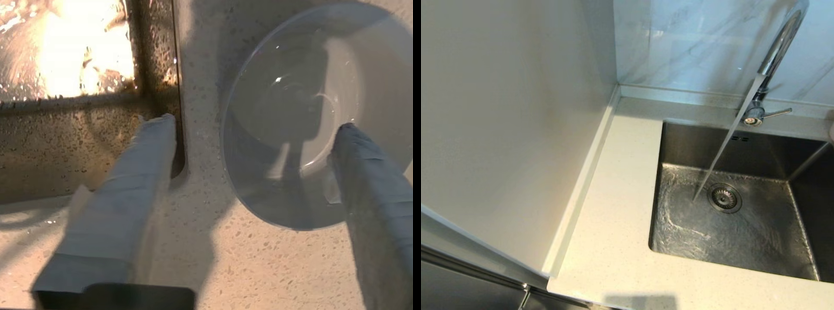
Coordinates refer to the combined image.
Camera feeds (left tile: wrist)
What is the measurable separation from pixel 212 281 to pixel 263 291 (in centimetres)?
4.5

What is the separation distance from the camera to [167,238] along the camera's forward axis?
23.9cm

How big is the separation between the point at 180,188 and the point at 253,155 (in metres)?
0.055

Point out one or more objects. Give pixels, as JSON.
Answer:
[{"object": "plate", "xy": [372, 71]}]

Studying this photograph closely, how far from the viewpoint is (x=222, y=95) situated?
0.220 m

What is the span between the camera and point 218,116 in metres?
0.224

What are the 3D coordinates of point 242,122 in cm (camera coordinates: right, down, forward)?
(2.5, -2.2, 22.9)

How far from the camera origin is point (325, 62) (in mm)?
224

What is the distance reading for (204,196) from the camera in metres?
0.236

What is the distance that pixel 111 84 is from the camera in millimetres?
208

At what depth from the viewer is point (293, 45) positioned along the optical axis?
0.216 metres

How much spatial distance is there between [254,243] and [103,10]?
0.619ft

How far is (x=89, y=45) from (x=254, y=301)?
0.743 ft

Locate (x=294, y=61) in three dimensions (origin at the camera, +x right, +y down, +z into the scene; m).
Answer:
(0.059, -0.063, 0.221)

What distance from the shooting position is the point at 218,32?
0.689 feet
